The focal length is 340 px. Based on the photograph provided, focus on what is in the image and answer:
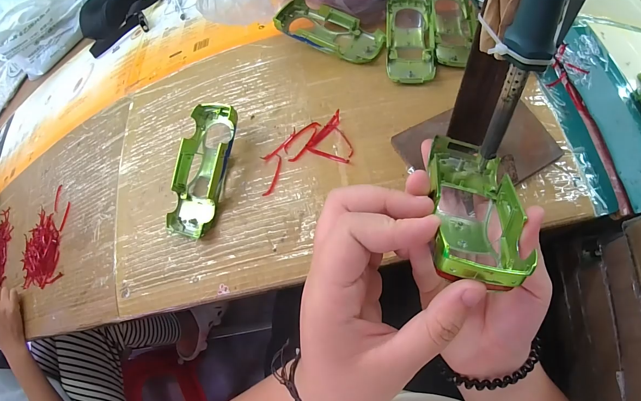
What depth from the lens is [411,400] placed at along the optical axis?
0.352 meters

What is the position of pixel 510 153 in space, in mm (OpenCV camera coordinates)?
(179, -52, 285)

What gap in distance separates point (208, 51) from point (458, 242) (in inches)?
16.60

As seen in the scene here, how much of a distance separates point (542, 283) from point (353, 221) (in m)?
0.124

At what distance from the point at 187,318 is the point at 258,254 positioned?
716 mm

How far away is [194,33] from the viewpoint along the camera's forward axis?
0.451 meters

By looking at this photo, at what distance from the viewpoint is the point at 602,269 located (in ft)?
0.879

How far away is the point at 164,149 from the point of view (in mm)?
376

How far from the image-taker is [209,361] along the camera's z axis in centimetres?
103.7

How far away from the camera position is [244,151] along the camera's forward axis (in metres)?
0.351

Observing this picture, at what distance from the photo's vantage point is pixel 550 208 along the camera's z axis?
26.4 cm

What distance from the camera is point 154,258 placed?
1.075 ft

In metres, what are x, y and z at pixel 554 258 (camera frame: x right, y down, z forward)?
(0.320, 0.071, 0.376)

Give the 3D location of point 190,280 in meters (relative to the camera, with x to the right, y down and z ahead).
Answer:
(-0.132, 0.072, 0.310)

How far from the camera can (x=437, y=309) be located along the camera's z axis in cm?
13.6

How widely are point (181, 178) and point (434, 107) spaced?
27.0 centimetres
